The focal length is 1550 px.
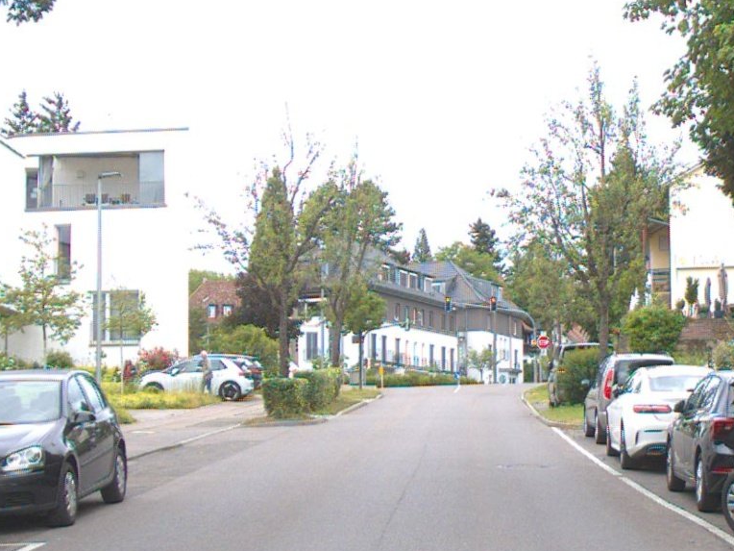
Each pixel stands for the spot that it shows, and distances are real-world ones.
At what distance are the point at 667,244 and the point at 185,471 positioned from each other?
52465 millimetres

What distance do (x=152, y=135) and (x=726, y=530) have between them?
59.9 meters

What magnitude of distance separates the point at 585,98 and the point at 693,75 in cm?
1960

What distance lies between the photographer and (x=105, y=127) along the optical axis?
72.1 metres

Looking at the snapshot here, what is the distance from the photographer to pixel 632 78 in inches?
1538

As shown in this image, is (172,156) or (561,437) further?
(172,156)

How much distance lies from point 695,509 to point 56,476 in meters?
6.38

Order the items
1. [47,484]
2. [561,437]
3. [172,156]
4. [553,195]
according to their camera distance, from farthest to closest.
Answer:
[172,156], [553,195], [561,437], [47,484]

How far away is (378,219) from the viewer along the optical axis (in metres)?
53.9

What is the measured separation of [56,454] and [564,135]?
88.7 ft

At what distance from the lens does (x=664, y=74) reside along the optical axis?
63.1 feet

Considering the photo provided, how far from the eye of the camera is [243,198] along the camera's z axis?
127ft

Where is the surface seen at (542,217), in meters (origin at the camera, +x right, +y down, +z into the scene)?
(4.43, -1.39, 38.97)

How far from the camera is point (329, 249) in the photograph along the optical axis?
55.5 m

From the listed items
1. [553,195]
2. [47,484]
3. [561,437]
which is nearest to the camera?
[47,484]

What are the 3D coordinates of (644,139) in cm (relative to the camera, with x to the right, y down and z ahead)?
(686, -320, 3813)

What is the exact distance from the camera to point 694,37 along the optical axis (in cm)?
1674

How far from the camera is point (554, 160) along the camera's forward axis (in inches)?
1526

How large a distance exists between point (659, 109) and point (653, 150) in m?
17.6

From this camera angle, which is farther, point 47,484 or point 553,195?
point 553,195

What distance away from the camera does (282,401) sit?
1516 inches

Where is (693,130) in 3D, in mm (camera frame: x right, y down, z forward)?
(4373, -1857, 20614)
